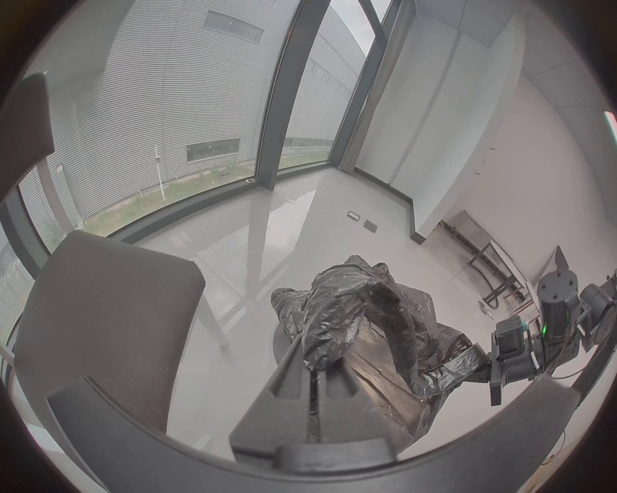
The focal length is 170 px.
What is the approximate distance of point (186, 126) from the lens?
2.000ft

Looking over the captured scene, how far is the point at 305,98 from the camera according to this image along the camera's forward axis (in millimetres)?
1137

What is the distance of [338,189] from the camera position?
177.5 cm

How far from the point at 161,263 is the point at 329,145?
243.2cm

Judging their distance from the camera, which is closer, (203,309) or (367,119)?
(203,309)

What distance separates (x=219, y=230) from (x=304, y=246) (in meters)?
0.490

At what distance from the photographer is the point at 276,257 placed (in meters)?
0.852

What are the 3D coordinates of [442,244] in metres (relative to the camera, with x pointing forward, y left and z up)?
(1.717, -1.667, 0.037)

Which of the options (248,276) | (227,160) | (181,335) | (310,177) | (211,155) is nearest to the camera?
(181,335)

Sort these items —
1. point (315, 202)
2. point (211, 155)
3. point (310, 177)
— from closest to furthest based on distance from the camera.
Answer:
1. point (211, 155)
2. point (315, 202)
3. point (310, 177)

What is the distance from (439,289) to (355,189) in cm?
142.9

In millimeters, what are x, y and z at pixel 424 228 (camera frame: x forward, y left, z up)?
(1378, -1110, 181)

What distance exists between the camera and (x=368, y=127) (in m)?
1.940

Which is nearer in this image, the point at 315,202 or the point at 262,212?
the point at 262,212

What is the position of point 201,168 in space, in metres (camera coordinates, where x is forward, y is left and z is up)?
(0.849, 0.643, 0.479)

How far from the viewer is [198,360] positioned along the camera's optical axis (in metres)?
0.429

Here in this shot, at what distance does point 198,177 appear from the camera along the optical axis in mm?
859

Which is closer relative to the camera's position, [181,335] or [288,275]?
[181,335]

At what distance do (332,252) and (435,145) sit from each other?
228.8 centimetres

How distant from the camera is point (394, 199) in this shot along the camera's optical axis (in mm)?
2211

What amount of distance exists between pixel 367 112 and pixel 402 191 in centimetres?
128.4

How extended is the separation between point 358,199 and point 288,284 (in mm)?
1370

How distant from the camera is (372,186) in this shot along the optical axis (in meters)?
2.281
